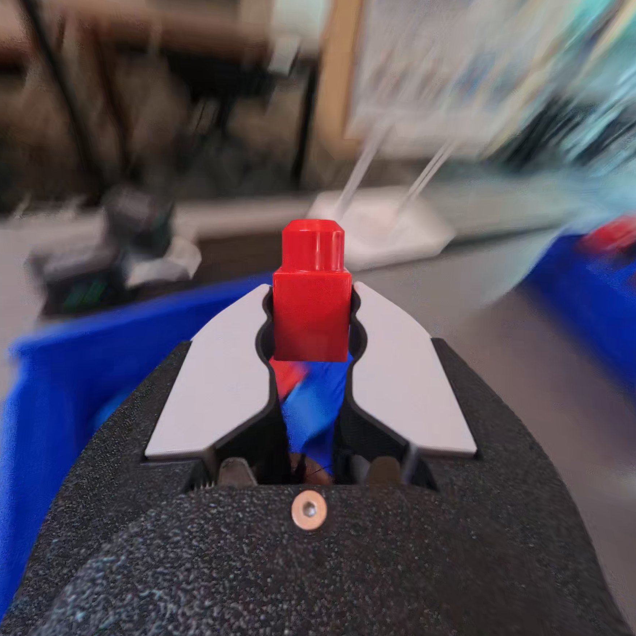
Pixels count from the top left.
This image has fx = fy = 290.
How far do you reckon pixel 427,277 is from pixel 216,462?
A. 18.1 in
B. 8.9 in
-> A.
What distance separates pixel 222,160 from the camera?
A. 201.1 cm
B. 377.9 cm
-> A.
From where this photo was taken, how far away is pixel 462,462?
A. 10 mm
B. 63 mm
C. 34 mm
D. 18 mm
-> B.
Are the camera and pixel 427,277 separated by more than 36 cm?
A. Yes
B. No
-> A.
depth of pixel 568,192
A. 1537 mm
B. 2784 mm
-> B.
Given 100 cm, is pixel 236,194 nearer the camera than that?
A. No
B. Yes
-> A.
